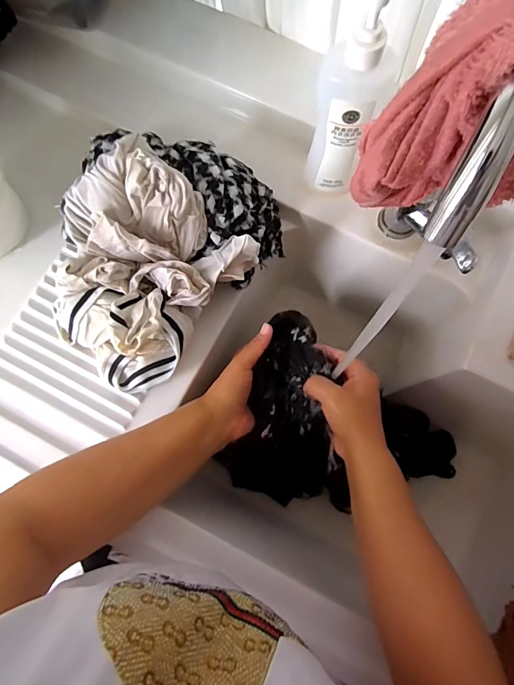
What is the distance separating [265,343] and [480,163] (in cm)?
28.8

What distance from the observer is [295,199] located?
0.498 metres

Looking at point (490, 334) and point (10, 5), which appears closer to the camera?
point (490, 334)

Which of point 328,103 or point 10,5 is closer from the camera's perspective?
point 328,103

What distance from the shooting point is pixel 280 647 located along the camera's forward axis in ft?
0.851

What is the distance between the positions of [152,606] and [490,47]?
1.144 ft

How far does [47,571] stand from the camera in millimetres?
346

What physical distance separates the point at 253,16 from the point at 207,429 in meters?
0.500

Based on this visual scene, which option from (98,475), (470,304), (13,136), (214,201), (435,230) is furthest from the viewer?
(13,136)

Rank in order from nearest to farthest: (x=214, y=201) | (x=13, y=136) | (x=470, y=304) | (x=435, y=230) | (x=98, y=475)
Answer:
(x=435, y=230)
(x=98, y=475)
(x=214, y=201)
(x=470, y=304)
(x=13, y=136)

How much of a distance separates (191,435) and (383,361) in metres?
0.341

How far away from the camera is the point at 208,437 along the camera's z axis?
42.0 centimetres

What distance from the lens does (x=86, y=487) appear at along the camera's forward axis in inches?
13.85

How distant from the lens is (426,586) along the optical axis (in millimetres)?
327

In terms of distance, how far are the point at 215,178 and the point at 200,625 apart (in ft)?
1.258

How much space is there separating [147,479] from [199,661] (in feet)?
0.532

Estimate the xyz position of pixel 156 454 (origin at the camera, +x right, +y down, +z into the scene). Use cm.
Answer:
(-9.5, 10.6, 38.9)

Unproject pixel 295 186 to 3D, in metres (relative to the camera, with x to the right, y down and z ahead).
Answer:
(0.047, -0.189, 0.492)

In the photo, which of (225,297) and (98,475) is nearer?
(98,475)

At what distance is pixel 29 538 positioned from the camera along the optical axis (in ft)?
1.067

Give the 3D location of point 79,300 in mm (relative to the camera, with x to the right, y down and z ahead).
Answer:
(-182, -43, 420)

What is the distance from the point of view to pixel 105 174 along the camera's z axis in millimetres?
384

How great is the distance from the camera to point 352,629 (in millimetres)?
441
